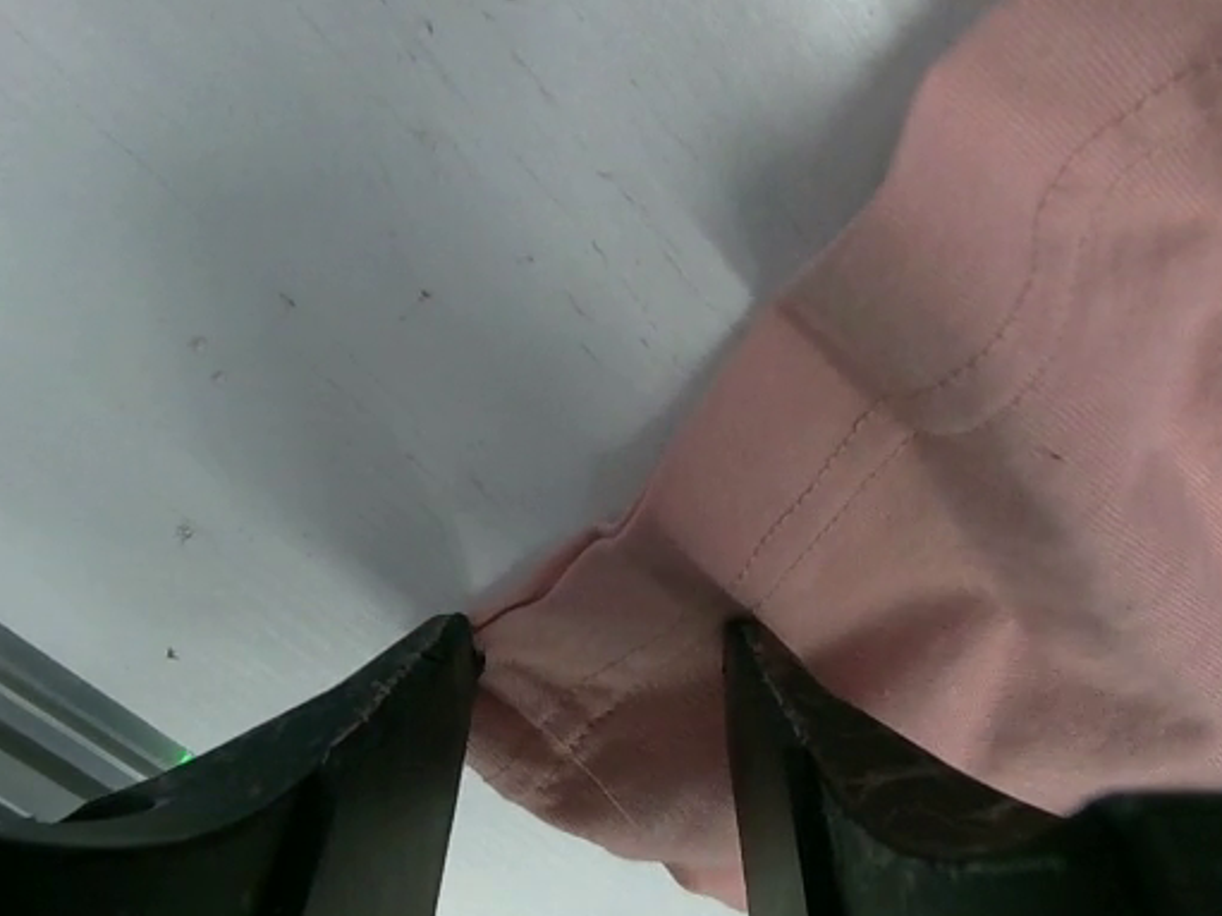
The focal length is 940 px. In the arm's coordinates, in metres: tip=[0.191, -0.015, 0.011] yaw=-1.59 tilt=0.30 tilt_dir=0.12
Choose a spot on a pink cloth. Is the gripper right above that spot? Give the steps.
Pink cloth: at (1053, 465)
Going straight down, the gripper lands at: (593, 640)
Offset right in the image ≈ 0.062 m
Offset up in the image ≈ 0.035 m
Image right, in the arm's axes = (cos(yaw), sin(yaw)) = (cos(-1.59), sin(-1.59)) = (-0.019, -1.000)
Image up, in the arm's axes = (-sin(yaw), cos(yaw)) = (1.000, -0.019)
Move = offset right × image right + offset up × image up = 0.062 × (-0.019, -1.000) + 0.035 × (1.000, -0.019) = (0.034, -0.063) m
Goal = tip + move = (0.191, -0.015) + (0.034, -0.063) = (0.225, -0.078) m
Length of the move = √(0.034² + (-0.063)²) = 0.072 m
Lined up (within 0.02 m)? 0.072 ≥ 0.02, so no
